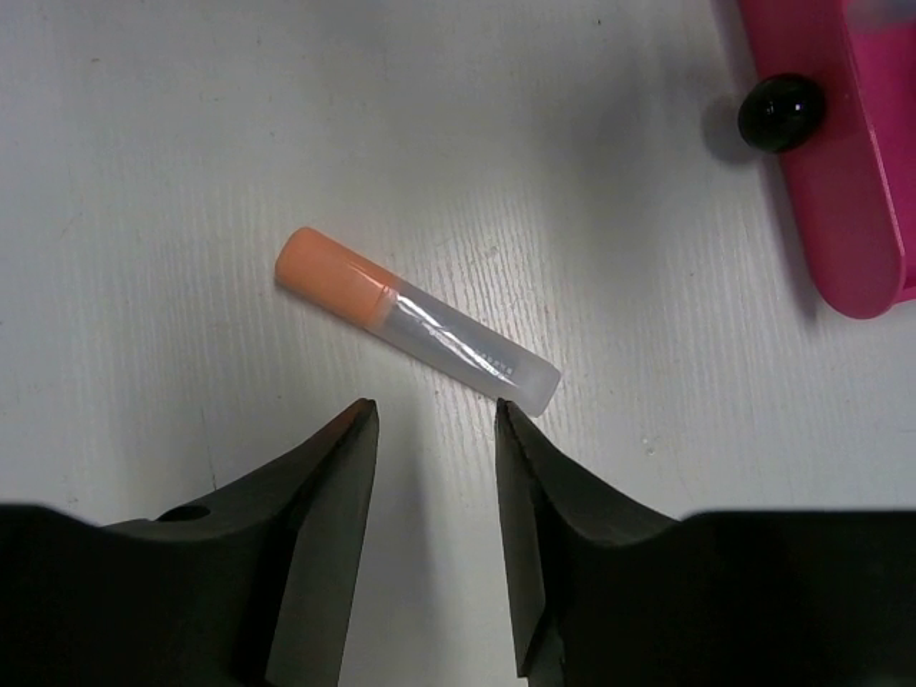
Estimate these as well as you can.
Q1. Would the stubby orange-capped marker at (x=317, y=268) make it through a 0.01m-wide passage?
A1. Nope

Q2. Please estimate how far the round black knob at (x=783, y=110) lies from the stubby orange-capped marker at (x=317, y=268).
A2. Approximately 0.191m

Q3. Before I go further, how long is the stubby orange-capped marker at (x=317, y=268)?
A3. Approximately 0.118m

